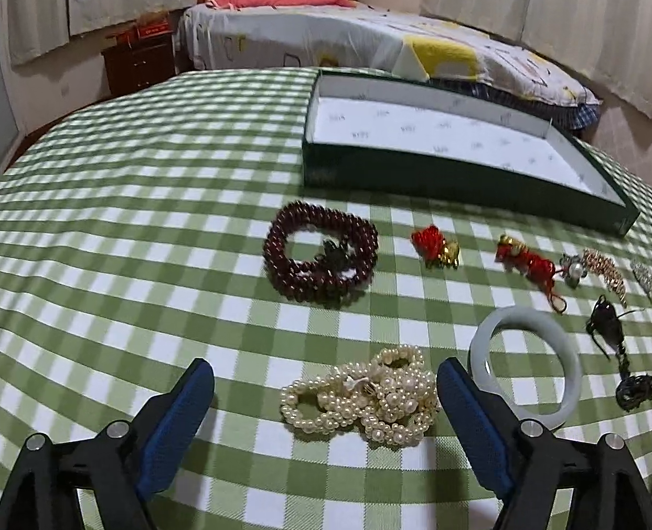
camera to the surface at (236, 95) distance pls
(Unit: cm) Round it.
It's 36 cm away.
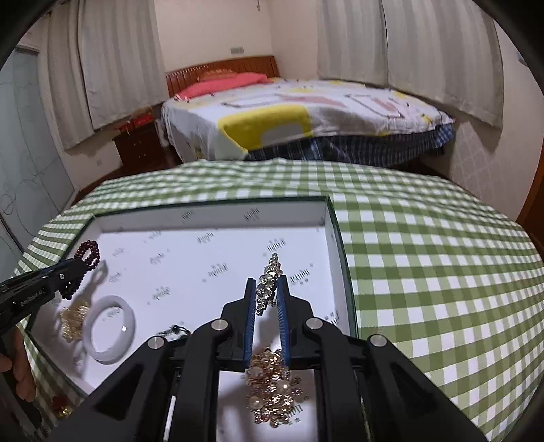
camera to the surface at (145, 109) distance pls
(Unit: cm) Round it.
It's 155 cm away.
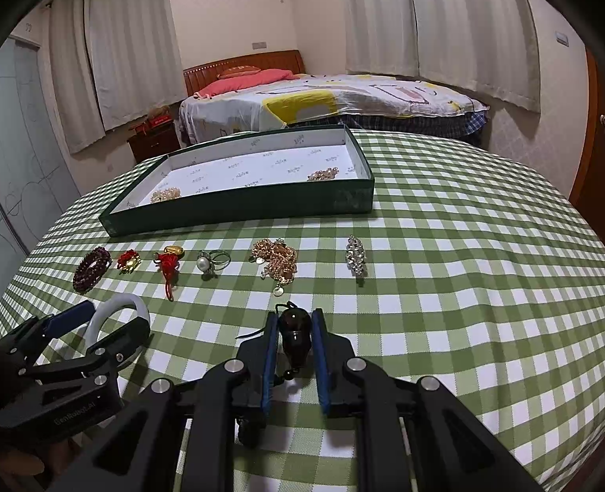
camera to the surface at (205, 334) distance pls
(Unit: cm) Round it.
It's 14 cm away.
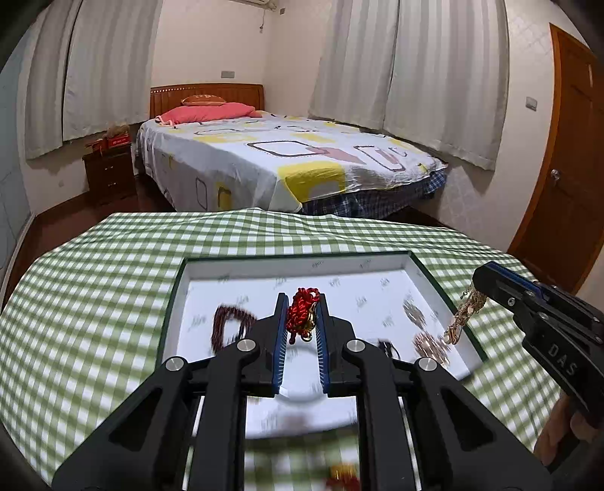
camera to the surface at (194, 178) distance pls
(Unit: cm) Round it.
It's 78 cm away.
